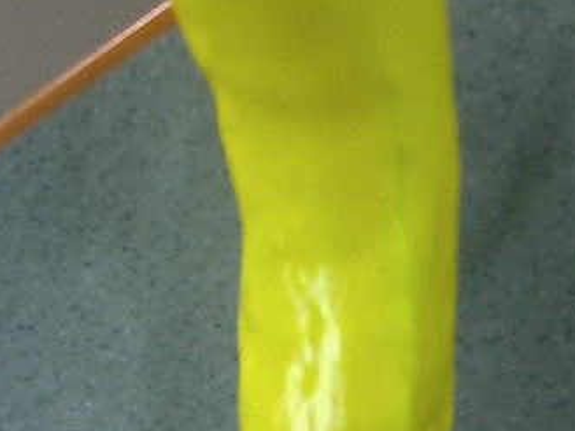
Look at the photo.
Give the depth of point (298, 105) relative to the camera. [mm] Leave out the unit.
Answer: 129
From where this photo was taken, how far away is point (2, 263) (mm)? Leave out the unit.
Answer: 154
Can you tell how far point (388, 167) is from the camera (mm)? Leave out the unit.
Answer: 129
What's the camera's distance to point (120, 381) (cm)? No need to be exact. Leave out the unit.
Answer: 16
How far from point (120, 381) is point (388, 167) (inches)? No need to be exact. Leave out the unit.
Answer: 3
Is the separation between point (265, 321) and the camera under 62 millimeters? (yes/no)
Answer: No.
